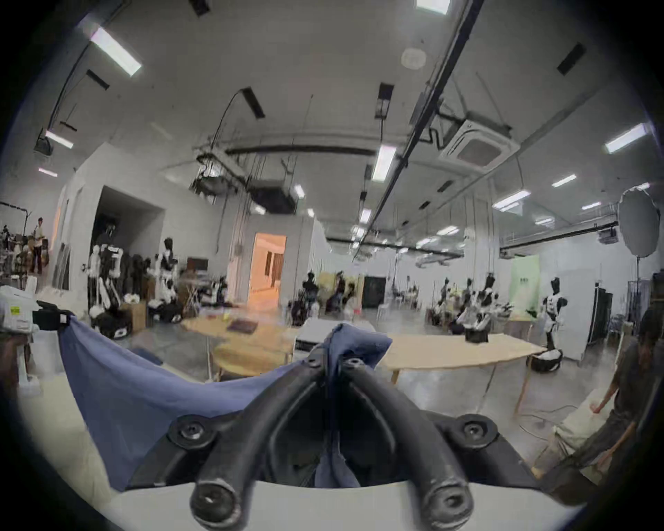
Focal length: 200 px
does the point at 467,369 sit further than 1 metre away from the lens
Yep.
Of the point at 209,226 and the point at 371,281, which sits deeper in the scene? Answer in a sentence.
It would be the point at 371,281.
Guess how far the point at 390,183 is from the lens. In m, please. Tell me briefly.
4.50 metres or so.
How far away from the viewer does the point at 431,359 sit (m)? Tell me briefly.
Somewhere near 1.19 metres.
